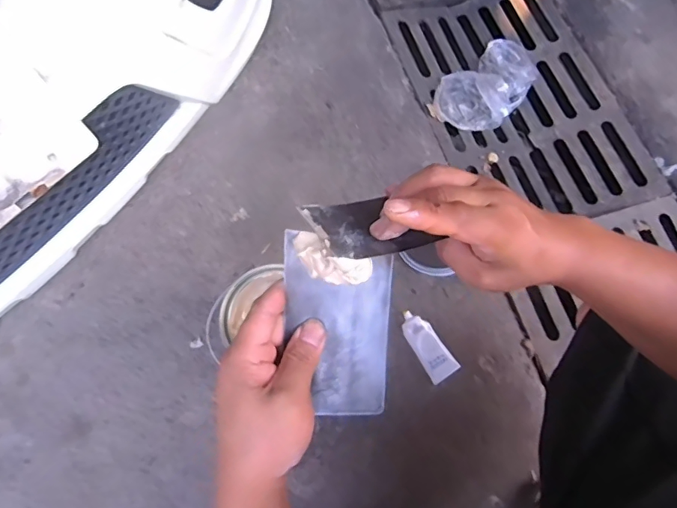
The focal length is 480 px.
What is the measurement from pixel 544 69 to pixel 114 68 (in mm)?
892

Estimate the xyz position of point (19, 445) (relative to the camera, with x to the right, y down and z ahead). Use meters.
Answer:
(-0.540, 0.324, 0.816)

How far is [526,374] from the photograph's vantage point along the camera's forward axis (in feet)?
2.706

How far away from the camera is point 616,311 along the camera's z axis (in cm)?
36.4

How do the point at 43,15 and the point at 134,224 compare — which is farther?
the point at 134,224

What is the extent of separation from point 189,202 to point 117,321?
0.849 ft

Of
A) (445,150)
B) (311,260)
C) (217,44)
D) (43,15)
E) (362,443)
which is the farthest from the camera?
(445,150)

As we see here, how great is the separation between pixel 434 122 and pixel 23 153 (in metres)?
0.737

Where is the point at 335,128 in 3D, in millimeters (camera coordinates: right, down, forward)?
(-7, -258, 998)

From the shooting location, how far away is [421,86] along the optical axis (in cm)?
104.2

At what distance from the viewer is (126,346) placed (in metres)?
0.857

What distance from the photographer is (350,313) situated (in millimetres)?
339

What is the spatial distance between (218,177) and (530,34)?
0.800m

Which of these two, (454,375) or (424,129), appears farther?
(424,129)

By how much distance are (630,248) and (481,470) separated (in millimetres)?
543

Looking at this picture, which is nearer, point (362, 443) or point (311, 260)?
point (311, 260)

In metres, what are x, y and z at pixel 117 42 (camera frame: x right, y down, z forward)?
(-0.328, -0.314, 0.719)

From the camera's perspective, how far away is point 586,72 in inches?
42.46

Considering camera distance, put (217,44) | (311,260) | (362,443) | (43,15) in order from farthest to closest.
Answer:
(217,44) → (362,443) → (43,15) → (311,260)

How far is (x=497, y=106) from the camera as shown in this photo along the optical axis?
40.16 inches

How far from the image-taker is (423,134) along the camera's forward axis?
3.249 ft

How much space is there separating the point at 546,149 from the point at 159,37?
78.7 cm

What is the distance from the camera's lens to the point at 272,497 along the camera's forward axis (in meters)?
0.304
